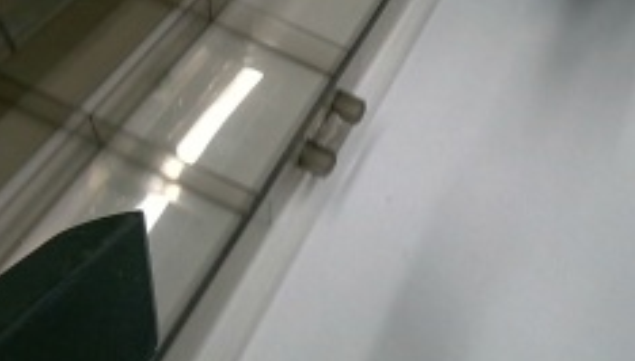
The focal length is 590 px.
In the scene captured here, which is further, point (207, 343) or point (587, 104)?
point (587, 104)

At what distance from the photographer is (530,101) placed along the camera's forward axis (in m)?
0.244

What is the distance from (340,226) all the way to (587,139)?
113 millimetres

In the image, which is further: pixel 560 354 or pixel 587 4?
pixel 587 4

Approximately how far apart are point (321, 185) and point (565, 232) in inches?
3.67

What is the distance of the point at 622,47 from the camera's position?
265 millimetres

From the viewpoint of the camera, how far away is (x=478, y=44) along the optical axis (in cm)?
25.9

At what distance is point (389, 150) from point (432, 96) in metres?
0.035

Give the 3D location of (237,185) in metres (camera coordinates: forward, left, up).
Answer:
(0.215, 0.028, -0.002)

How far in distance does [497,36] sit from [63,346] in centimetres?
24.0

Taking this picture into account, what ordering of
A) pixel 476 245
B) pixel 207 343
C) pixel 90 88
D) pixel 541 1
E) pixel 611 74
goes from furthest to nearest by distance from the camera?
pixel 541 1 → pixel 611 74 → pixel 90 88 → pixel 476 245 → pixel 207 343

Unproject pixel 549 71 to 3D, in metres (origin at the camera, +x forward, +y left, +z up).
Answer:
(0.254, -0.104, 0.049)

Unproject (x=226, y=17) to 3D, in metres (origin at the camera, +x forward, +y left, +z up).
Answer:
(0.257, 0.038, 0.069)

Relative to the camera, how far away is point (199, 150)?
0.222 metres

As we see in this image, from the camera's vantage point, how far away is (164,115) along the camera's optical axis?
0.752ft

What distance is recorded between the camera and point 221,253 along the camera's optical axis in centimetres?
16.7

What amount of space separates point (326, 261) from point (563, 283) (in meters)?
0.085

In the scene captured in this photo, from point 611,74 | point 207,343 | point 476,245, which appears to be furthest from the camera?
point 611,74

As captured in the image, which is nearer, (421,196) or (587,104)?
(421,196)

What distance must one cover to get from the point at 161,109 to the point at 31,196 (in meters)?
0.054

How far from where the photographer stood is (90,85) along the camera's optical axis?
23.4cm

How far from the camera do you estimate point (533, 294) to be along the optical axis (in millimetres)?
198

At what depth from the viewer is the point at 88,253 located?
0.073m
